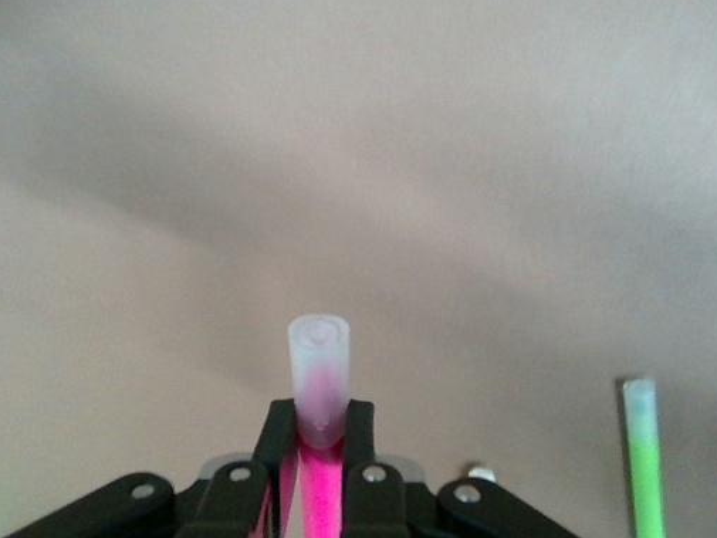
| the pale cap at x=318, y=378 to the spot at pixel x=464, y=515 depth separation | 38 mm. |
| the spot at pixel x=697, y=114 camera range | 239 mm. |
| distance camera to the spot at pixel x=516, y=117 | 246 mm. |
| nearer of the spot at pixel x=95, y=426 and the spot at pixel x=240, y=192 | The spot at pixel x=240, y=192. |
